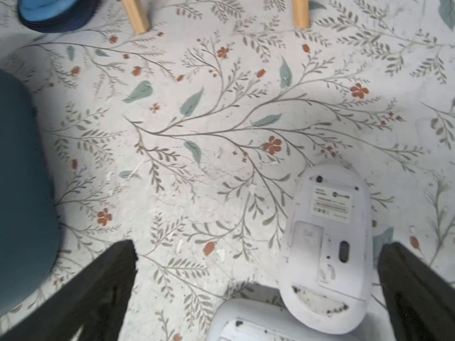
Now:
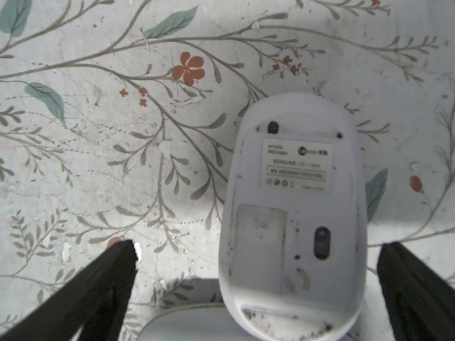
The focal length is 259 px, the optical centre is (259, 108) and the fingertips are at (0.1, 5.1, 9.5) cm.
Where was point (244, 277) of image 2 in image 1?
[295, 265]
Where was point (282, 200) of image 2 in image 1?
[321, 221]
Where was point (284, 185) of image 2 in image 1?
[323, 212]
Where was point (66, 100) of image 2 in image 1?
[203, 152]
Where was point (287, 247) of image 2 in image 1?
[323, 250]
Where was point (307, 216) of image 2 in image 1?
[336, 232]
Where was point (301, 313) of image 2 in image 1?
[329, 294]
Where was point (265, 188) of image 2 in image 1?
[312, 213]
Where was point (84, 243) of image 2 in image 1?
[191, 242]
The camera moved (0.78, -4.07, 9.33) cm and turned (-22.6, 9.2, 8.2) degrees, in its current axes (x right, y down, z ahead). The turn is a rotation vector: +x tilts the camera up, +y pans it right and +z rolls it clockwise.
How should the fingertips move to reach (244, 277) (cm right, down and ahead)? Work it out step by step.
Same point in image 1: (295, 265)
Lens distortion: small
Without the rotation = (295, 265) rotated by (22.6, -9.2, -8.2) degrees = (263, 144)
Disparity in y = 144 − 277 = -133 px
Pixels from centre = 144 − 108 = 36 px
Depth = (focal length × move down − pixels from centre × move ahead) / disparity = (259 × (-4.07) − 36 × 9.33) / (-133) = (-1054.13 − 335.88) / (-133) = -1390.01 / (-133) = 10.5 cm
Right of the camera ≈ -0.6 cm
Down from the camera ≈ 6.4 cm
From the fingertips = (right, down, depth) − fingertips = (-0.6, 6.4, 10.5) − (0.1, 5.1, 9.5) = (-0.7, 1.3, 1.0) cm
Between the fingers? maybe
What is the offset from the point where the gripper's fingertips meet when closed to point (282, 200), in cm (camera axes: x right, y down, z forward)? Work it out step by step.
Same point in image 1: (321, 221)
Lens distortion: small
Without the rotation = (321, 221) rotated by (22.6, -9.2, -8.2) degrees = (282, 105)
Disparity in y = 105 − 200 = -95 px
Pixels from centre = 105 − 108 = -3 px
Depth = (focal length × move down − pixels from centre × move ahead) / disparity = (259 × (-4.07) − (-3) × 9.33) / (-95) = (-1054.13 − (-27.99)) / (-95) = -1026.14 / (-95) = 10.8 cm
Right of the camera ≈ 0.9 cm
Down from the camera ≈ 3.5 cm
From the fingertips = (right, down, depth) − fingertips = (0.9, 3.5, 10.8) − (0.1, 5.1, 9.5) = (0.8, -1.6, 1.3) cm
Between the fingers? no
